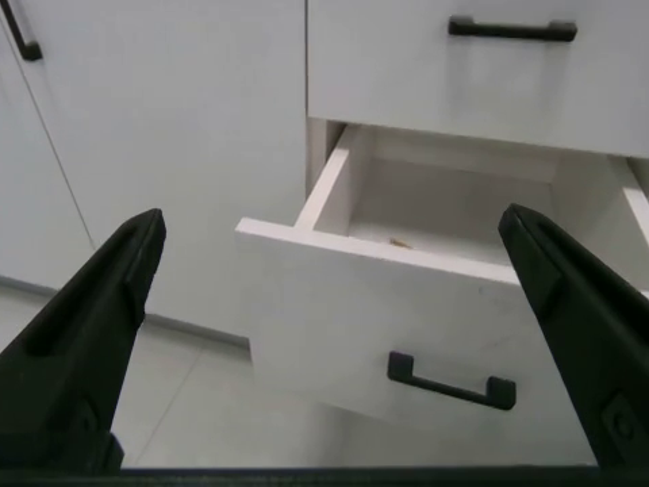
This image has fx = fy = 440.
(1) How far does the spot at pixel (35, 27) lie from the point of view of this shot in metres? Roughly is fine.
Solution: 0.50 meters
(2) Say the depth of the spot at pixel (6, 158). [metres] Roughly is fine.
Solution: 0.64 meters
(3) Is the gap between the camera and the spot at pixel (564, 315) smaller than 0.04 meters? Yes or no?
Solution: No
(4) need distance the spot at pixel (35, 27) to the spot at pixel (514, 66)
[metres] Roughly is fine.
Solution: 0.52 meters
